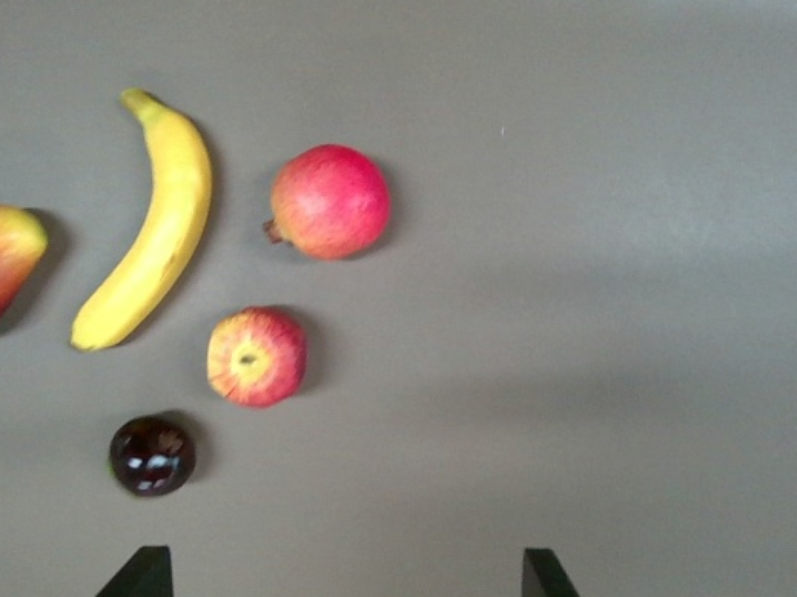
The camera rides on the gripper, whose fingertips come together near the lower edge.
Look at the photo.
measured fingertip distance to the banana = 12.4 inches
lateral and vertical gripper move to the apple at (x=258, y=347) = Left 2.9 inches; up 1.8 inches
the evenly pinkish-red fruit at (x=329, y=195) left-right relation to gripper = Left
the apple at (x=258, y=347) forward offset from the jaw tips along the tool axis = 9.3 inches
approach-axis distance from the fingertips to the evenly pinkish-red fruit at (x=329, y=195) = 8.7 inches
